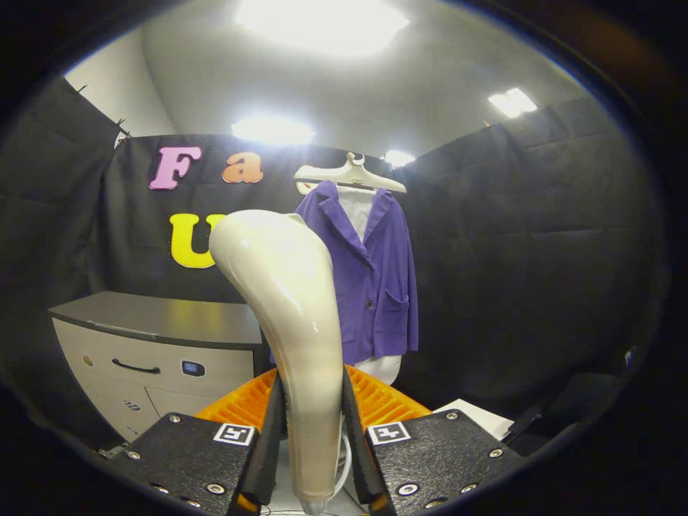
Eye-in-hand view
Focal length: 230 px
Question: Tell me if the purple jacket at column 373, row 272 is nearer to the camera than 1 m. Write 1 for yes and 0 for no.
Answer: 1

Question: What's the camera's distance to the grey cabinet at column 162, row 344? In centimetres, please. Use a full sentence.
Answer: From the lens, the grey cabinet at column 162, row 344 is about 32.1 cm away.

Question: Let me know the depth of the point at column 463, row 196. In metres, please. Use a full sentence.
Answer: The distance from the camera to the point at column 463, row 196 is 0.987 m.

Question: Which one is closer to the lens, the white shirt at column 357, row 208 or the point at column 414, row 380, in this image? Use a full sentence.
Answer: Looking at the white shirt at column 357, row 208 and the point at column 414, row 380, what sits nearer the lens is the white shirt at column 357, row 208.

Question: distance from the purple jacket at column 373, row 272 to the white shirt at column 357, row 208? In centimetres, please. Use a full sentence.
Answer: The vector from the purple jacket at column 373, row 272 to the white shirt at column 357, row 208 has a length of 22.9 cm.

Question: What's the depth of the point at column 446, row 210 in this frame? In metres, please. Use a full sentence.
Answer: The point at column 446, row 210 lies at roughly 1.079 m from the camera.

